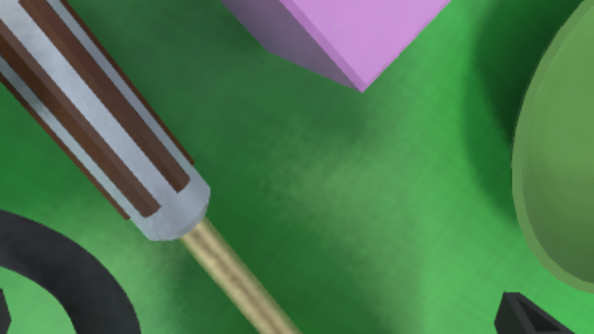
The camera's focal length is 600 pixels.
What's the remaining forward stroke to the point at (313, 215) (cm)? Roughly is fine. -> 4 cm
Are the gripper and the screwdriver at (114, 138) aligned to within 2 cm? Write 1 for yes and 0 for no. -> 0
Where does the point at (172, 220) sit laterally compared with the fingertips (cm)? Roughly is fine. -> left: 2 cm
